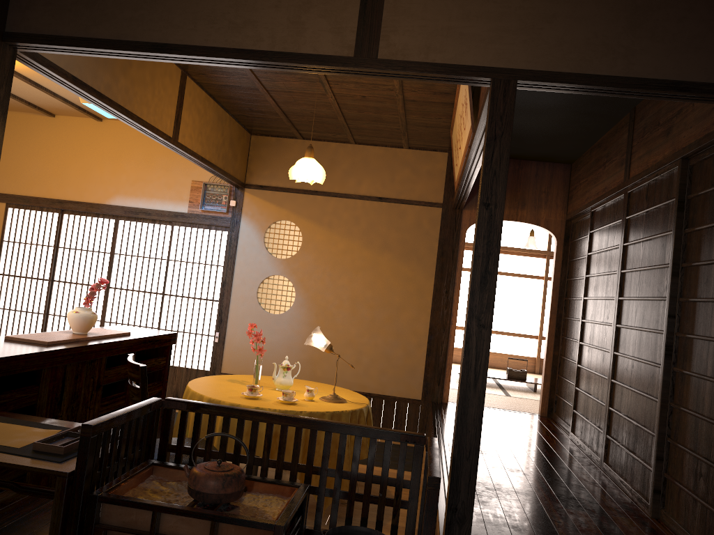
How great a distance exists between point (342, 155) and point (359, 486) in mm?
3419

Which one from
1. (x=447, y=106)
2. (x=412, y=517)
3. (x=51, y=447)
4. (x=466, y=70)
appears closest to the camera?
(x=51, y=447)

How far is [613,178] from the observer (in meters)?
4.79

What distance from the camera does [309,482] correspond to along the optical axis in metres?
2.53

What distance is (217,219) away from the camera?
6728mm

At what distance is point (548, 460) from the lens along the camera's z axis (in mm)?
4413

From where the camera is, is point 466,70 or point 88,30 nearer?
point 466,70

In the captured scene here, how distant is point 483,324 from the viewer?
8.31 feet

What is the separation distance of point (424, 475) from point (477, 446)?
25 centimetres

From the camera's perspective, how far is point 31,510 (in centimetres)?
252

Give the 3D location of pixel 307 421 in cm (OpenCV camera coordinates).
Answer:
(-20, 71, 254)

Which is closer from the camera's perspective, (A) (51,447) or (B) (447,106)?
(A) (51,447)

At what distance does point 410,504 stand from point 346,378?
4010 mm

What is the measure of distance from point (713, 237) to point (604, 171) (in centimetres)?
204

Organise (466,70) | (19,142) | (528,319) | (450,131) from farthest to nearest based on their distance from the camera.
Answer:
1. (528,319)
2. (19,142)
3. (450,131)
4. (466,70)

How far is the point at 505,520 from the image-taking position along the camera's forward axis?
307cm

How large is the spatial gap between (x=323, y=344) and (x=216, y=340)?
1561mm

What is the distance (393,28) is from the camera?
268 centimetres

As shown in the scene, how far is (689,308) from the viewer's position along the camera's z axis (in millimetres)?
3324

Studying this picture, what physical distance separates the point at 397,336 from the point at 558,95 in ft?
9.95

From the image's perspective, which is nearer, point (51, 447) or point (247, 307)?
point (51, 447)

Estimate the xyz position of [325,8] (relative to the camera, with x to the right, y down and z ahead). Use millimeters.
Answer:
(-140, -1062, 2721)

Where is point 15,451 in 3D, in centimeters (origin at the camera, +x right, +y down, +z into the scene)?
(-121, 72, 219)
